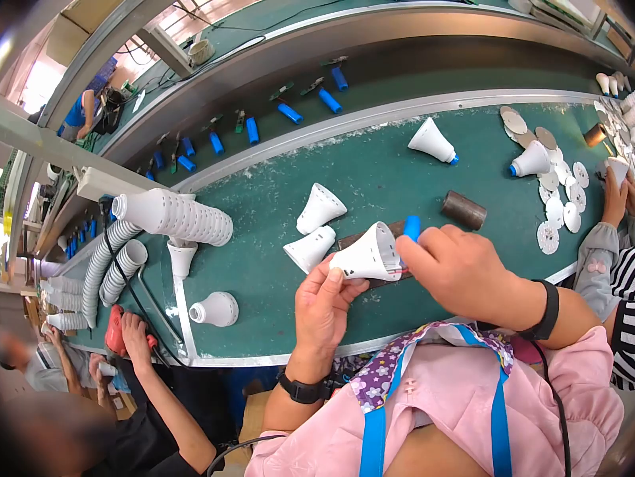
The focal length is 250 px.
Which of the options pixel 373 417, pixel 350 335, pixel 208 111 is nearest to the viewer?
pixel 373 417

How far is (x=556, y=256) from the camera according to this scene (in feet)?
0.94

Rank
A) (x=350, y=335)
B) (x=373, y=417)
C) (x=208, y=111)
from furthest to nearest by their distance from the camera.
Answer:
(x=208, y=111) → (x=350, y=335) → (x=373, y=417)

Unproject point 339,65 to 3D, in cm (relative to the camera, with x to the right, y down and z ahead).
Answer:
(4.7, -40.1, 46.1)

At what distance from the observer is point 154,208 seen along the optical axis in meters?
0.28

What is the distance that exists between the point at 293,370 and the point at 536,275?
43.4cm

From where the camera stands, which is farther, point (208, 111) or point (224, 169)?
point (208, 111)

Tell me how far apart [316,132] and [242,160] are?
0.16 m

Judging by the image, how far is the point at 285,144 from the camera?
455 millimetres

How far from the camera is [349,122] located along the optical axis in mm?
430

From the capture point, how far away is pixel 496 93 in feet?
1.17

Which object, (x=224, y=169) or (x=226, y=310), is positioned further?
(x=224, y=169)

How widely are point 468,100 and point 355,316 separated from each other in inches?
18.91

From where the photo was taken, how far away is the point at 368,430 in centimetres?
16.1

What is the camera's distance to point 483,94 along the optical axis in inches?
14.36

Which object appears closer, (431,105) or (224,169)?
(431,105)

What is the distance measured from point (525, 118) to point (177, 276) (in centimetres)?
82.8

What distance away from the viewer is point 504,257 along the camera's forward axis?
0.32m

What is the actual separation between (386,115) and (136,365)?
775mm

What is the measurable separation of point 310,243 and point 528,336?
314 mm

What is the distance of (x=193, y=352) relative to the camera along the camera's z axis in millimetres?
438

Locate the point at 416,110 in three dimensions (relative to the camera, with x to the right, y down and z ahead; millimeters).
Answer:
(192, -252, 402)

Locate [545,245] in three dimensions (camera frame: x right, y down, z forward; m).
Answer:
(0.413, 0.012, 0.298)
